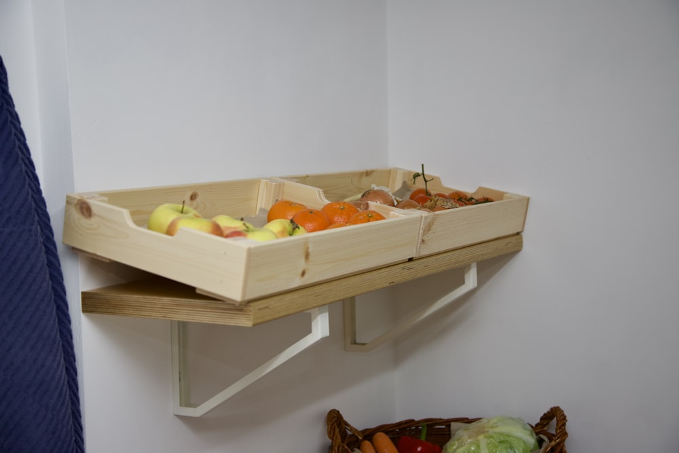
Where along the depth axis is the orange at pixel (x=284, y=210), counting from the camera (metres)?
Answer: 1.533 m
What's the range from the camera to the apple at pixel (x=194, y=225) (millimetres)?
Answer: 1316 mm
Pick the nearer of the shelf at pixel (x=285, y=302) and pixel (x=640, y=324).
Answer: the shelf at pixel (x=285, y=302)
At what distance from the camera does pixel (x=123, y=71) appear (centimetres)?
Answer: 147.2 cm
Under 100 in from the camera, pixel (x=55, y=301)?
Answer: yes
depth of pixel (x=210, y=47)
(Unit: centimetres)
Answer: 159.9 cm
